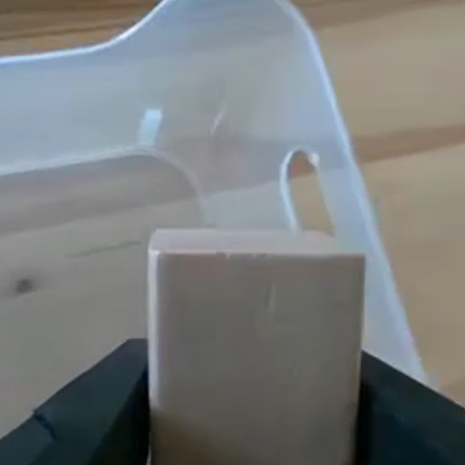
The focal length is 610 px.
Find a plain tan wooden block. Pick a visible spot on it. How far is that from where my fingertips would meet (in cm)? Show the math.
Where the fingertips would meet: at (246, 371), depth ≈ 11.0 cm
Plain tan wooden block: at (255, 389), depth ≈ 8.3 cm
Forward = object depth − fingertip depth = 8.3 − 11.0 = -2.7 cm
Right of the fingertips ≈ -0.1 cm
Down from the fingertips ≈ -0.2 cm
Total distance = √(forward² + right² + down²) = √((-2.7)² + (-0.1)² + (-0.2)²) = 2.7 cm
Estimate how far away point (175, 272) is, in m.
0.081
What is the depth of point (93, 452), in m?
0.067
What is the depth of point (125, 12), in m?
0.226
